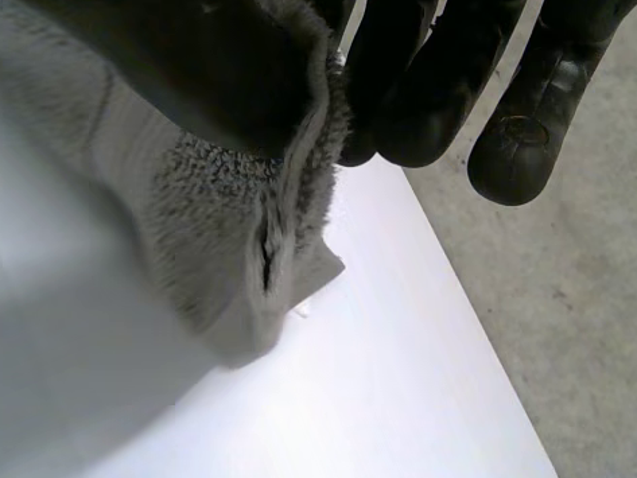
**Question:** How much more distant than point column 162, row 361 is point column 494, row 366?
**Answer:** Approx. 37.6 cm

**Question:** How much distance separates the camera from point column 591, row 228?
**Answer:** Approx. 60.8 cm

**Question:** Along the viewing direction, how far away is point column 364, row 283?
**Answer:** Approx. 48.8 cm

